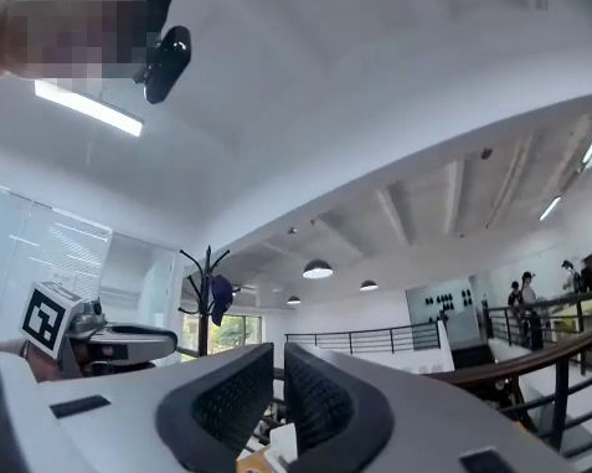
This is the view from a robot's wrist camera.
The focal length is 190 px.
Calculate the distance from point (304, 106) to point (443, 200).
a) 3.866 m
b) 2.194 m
a
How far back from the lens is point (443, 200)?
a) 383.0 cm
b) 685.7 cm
a
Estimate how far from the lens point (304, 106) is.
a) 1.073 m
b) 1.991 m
b
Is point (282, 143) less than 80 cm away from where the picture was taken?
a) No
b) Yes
a
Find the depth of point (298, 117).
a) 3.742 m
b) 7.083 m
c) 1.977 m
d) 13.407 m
c
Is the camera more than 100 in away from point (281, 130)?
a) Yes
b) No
b
